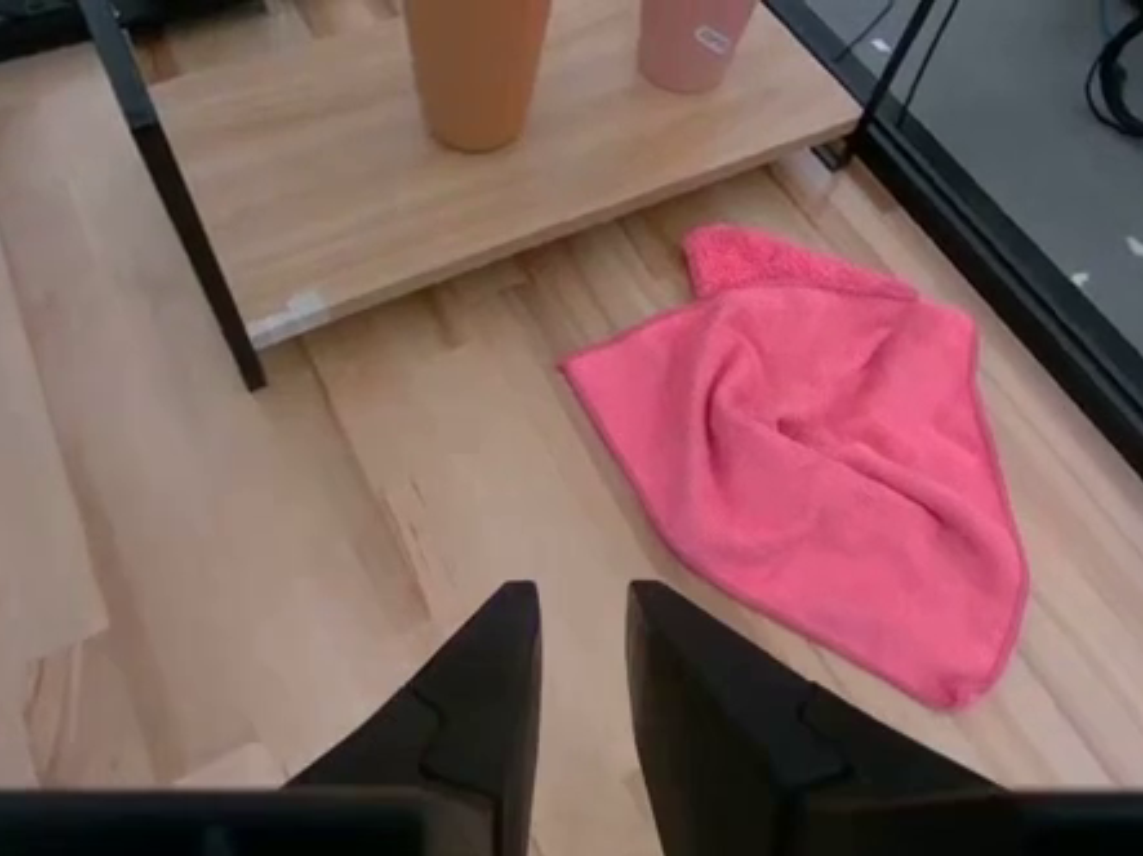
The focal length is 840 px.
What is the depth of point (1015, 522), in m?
0.446
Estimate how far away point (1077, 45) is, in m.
2.008
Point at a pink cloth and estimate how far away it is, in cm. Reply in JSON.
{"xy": [783, 403], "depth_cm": 44.7}
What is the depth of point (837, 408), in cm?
45.9
